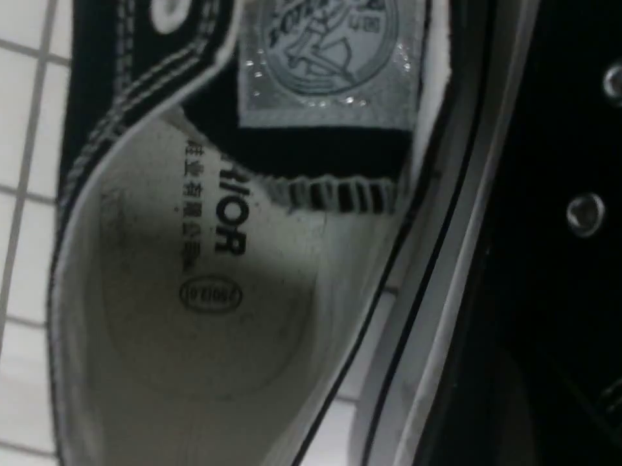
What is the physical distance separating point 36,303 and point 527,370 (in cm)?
14.4

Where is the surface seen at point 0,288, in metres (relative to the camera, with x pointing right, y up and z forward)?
(-0.094, -0.017, 0.177)

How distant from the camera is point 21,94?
16.2 centimetres

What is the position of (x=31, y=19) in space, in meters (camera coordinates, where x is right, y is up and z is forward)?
(-0.074, 0.057, 0.157)

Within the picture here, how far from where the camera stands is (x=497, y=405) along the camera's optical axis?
0.111 m

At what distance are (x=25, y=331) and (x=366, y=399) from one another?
0.363 feet

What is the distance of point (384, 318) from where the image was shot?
0.188 metres

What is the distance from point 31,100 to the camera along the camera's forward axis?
6.40 inches

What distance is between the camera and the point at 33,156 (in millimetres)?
167

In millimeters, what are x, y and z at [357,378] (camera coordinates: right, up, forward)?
(16, -49, 195)

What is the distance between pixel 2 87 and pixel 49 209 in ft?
0.116

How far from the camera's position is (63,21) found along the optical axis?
0.157m

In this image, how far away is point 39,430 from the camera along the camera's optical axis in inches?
7.55

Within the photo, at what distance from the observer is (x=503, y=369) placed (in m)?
0.109

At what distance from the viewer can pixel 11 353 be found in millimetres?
183

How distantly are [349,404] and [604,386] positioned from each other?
114 millimetres
